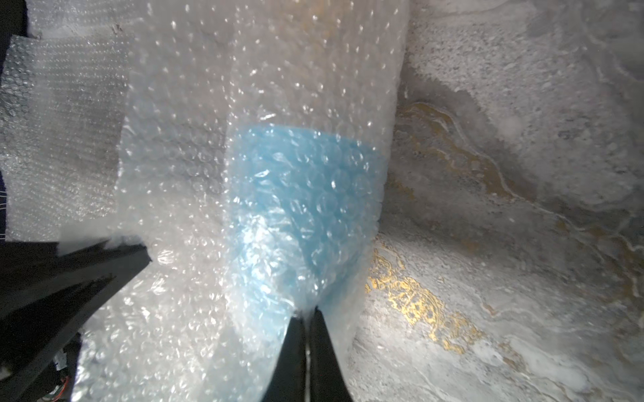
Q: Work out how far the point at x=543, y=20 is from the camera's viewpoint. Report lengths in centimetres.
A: 13.7
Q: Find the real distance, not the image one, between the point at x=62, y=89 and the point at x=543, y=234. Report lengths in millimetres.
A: 561
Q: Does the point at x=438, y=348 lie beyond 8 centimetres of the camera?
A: Yes.
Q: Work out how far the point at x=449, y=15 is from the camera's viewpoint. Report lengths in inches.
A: 6.1
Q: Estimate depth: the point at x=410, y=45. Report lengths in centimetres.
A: 16.2
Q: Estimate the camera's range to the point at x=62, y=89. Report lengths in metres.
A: 0.323
